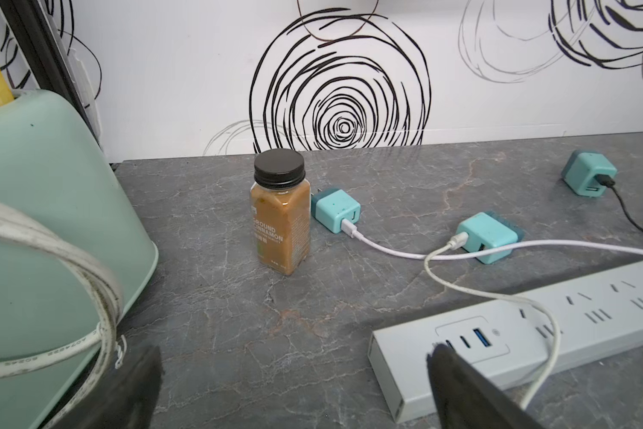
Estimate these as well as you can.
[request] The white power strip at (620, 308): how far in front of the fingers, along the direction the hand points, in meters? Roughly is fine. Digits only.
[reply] 0.08
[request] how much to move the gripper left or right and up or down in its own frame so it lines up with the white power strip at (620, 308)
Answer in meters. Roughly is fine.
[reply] 0.24 right and 0.08 down
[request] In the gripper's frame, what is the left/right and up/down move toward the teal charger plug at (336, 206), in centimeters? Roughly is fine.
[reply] 5 right and 7 down
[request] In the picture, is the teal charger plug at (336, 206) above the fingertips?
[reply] yes
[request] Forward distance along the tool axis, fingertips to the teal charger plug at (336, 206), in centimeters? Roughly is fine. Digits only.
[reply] 21
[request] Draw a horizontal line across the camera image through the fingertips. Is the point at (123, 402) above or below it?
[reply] below
